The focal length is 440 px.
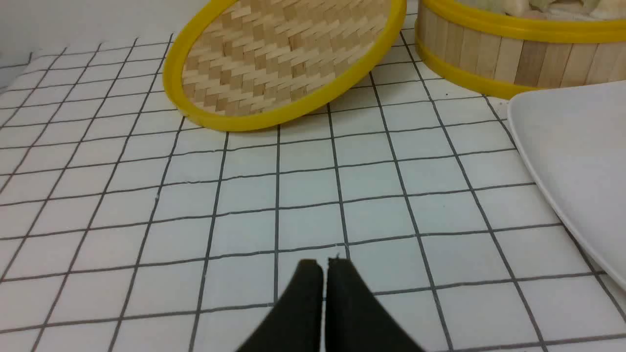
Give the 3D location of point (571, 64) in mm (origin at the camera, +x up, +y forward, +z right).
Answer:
(95, 360, 208)

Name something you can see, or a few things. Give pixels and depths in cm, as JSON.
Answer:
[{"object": "plate", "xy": [577, 161], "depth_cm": 32.0}]

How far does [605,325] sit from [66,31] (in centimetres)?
63.1

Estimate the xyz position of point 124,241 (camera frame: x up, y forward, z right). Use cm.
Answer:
(-4.2, 31.0, -13.3)

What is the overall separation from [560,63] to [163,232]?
0.338 meters

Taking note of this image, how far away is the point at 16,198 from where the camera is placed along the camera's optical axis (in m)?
0.354

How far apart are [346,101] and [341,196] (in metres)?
0.128

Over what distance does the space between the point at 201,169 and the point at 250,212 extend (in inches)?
2.77

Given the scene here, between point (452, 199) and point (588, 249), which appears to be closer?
point (588, 249)

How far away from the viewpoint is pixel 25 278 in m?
0.293

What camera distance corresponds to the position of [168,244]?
0.304 metres

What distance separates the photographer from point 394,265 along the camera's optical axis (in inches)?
10.81

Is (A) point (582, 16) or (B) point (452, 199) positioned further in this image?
(A) point (582, 16)

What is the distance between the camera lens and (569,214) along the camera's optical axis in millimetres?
284

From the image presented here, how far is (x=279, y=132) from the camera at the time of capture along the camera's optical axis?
391mm

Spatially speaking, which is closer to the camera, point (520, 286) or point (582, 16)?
point (520, 286)

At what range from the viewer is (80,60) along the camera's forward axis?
1.766 feet

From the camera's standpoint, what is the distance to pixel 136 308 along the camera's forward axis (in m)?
0.268
